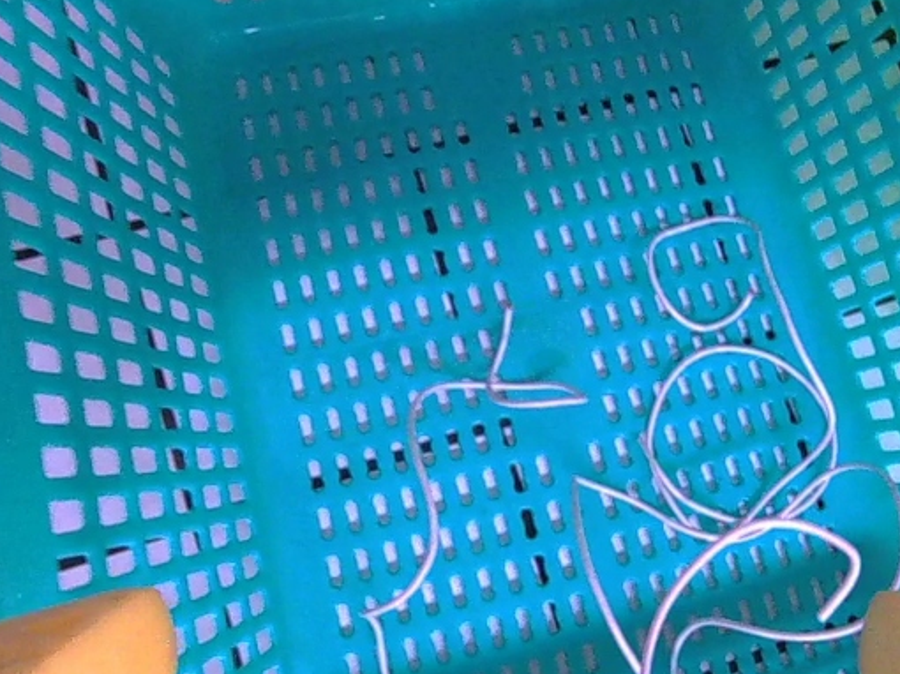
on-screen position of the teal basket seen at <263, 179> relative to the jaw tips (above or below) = above
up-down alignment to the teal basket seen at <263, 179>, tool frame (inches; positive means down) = -1
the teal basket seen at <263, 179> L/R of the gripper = left
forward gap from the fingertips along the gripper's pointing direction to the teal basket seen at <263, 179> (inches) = 7
